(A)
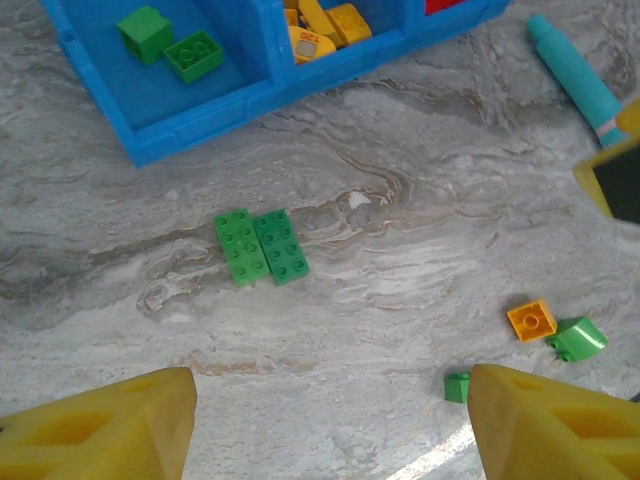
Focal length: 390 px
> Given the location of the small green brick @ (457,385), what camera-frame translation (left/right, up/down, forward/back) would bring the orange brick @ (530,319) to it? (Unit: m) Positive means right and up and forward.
[-0.08, -0.05, -0.04]
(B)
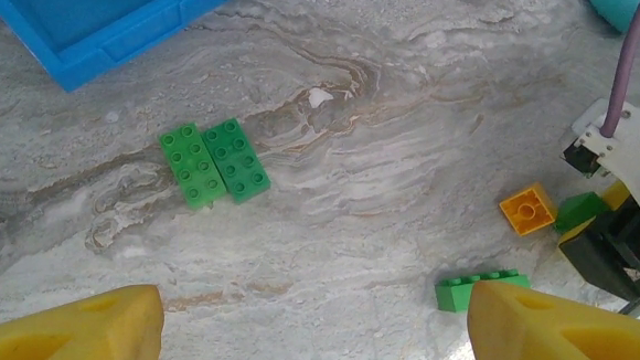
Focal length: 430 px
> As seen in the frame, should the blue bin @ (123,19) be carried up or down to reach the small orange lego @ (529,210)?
down
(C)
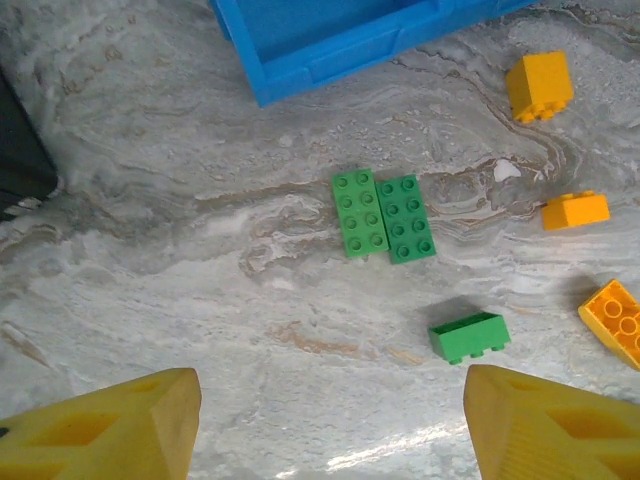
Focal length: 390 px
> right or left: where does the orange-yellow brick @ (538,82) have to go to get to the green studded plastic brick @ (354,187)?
left
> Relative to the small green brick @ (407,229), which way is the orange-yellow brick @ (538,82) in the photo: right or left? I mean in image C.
right
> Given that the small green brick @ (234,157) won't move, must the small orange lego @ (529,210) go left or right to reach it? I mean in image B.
left
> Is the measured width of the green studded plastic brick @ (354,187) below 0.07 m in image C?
Yes
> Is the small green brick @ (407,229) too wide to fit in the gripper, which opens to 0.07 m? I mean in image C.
No
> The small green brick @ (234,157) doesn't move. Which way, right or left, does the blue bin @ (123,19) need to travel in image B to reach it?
right
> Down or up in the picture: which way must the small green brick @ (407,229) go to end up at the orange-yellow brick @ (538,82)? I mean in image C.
up
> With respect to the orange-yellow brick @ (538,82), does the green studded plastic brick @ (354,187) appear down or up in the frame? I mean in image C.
down
